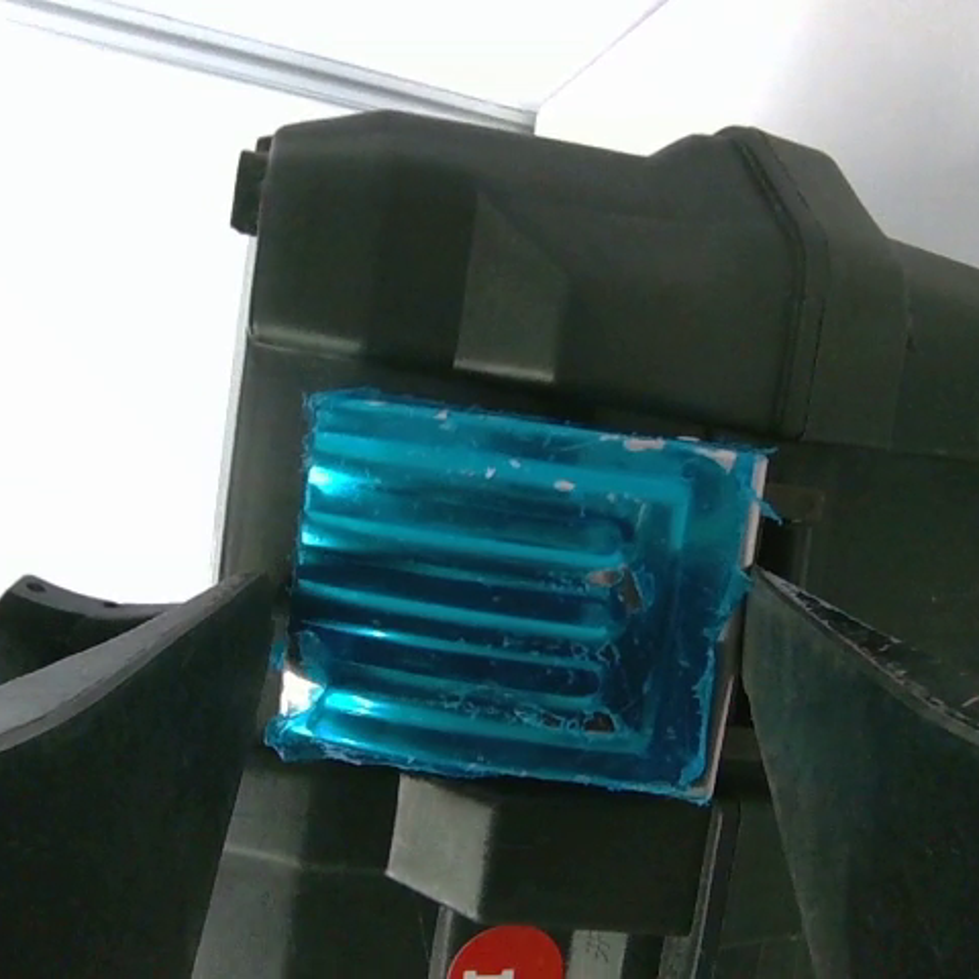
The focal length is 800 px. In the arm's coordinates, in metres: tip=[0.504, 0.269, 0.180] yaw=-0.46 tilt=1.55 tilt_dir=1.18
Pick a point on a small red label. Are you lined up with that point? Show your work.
Small red label: pixel (510, 949)
Spot straight below the gripper: (498, 585)
Error right in the image: about -0.060 m
Error up in the image: about -0.054 m
Image right, in the arm's axes = (cos(yaw), sin(yaw)) = (cos(-0.46), sin(-0.46)) = (0.896, -0.444)
Image up, in the arm's axes = (-sin(yaw), cos(yaw)) = (0.444, 0.896)
Move = error right * image right + error up * image up = -0.060 * (0.896, -0.444) + (-0.054) * (0.444, 0.896) = (-0.078, -0.022) m
Target = tip + move = (0.504, 0.269) + (-0.078, -0.022) = (0.426, 0.247) m
Distance to move = sqrt((-0.078)^2 + (-0.022)^2) = 0.081 m
Lined up (within 0.02 m)? 0.081 >= 0.02, so no
